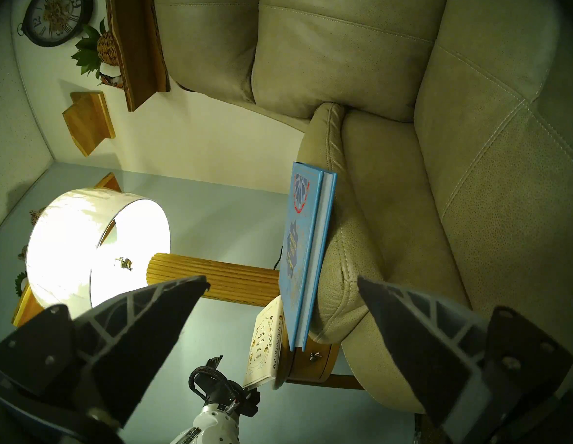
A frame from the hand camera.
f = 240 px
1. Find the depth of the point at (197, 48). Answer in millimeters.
493 mm
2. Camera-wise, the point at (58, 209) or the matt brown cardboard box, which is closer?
I can't answer that: there isn't a matt brown cardboard box in the photo.
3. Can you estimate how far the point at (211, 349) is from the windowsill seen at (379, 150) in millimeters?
This photo doesn't show any windowsill.
